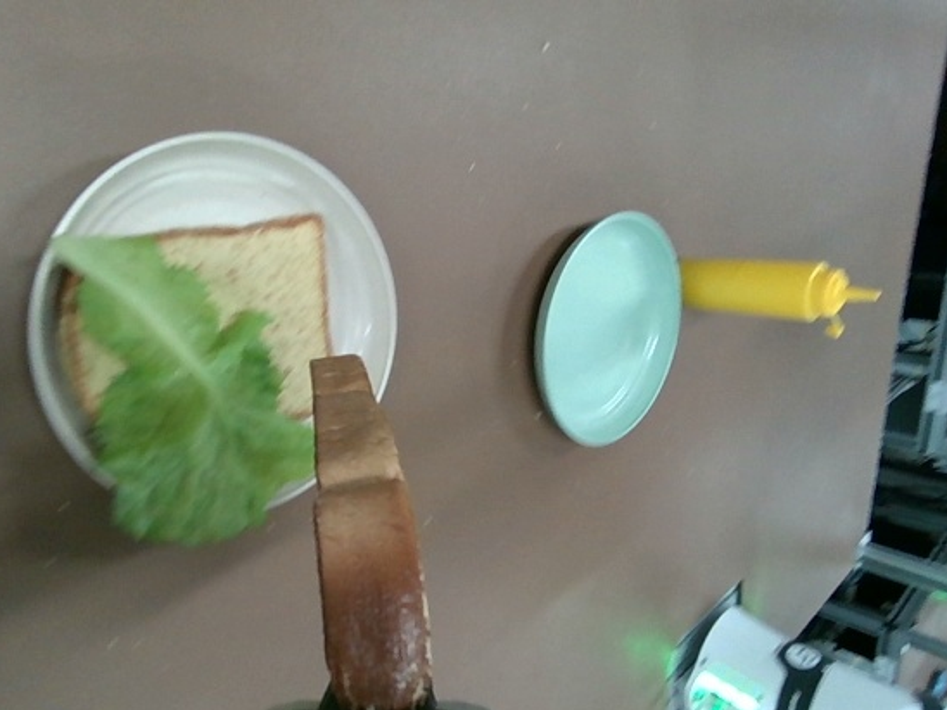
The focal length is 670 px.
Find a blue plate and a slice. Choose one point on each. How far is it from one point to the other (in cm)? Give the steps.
Blue plate: at (612, 306), depth ≈ 60.5 cm
Slice: at (266, 266), depth ≈ 36.3 cm
Gap in the image plane ≈ 25.5 cm
Depth gap = 60.5 − 36.3 = 24.2 cm
Total distance = √(gap in the image plane² + depth gap²) = √(25.5² + 24.2²) = 35.2 cm
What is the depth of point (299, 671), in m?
0.46
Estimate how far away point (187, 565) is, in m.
0.39
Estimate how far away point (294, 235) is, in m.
0.37
